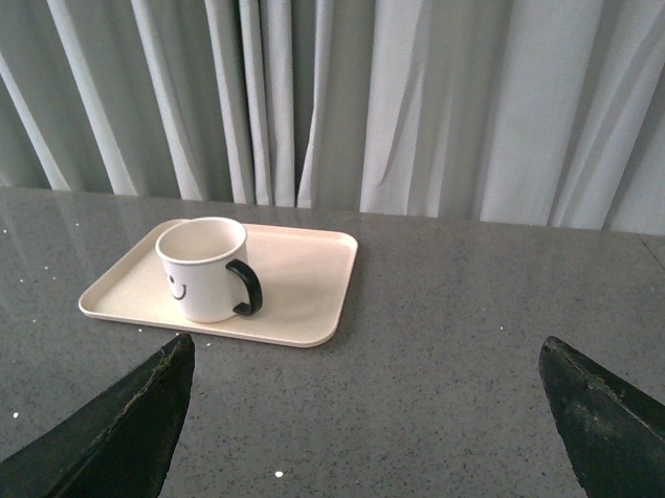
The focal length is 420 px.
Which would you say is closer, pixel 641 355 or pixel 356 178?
pixel 641 355

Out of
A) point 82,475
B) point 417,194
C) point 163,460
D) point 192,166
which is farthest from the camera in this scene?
point 192,166

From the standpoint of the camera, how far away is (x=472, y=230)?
648mm

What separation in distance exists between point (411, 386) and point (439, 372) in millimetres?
35

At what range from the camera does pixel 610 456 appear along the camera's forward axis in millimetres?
77

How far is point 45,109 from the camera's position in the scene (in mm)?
721

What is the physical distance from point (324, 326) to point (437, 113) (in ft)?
1.11

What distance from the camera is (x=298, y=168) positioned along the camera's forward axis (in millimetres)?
692

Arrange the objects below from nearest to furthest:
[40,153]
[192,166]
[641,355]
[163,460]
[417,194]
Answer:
[163,460]
[641,355]
[417,194]
[192,166]
[40,153]

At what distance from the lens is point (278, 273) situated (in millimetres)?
545

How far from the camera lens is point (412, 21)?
499 millimetres

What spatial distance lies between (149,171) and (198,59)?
0.777ft

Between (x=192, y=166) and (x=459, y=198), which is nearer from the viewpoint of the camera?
(x=459, y=198)

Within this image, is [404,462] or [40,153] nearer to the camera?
[404,462]

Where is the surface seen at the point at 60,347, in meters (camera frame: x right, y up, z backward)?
(-0.288, -0.105, -0.436)

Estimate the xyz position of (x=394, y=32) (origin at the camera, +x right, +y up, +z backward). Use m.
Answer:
(0.077, 0.269, -0.518)

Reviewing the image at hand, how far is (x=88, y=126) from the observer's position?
739mm

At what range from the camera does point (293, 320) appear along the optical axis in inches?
18.35

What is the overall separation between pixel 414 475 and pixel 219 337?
24.0cm

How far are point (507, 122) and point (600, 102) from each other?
0.11 meters

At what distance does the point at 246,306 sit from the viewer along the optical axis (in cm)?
45.1

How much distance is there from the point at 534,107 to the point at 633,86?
107 mm

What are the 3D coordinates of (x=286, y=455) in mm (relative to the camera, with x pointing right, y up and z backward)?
(-37, -166, -331)
